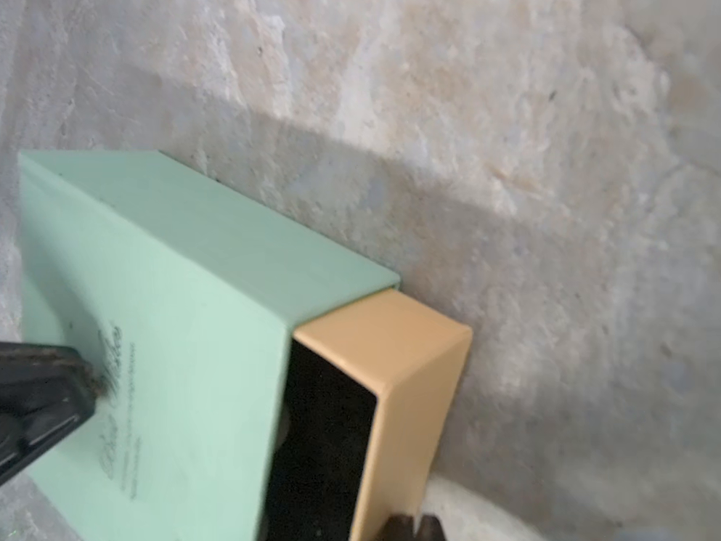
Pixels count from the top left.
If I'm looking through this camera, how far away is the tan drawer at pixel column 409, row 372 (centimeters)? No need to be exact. 8
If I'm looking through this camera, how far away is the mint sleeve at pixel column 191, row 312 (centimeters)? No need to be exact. 10
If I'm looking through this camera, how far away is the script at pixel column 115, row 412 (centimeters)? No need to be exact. 12
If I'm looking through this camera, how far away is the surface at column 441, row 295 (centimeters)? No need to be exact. 10
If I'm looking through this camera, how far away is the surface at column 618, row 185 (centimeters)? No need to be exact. 8
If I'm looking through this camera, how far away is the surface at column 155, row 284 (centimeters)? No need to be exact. 11
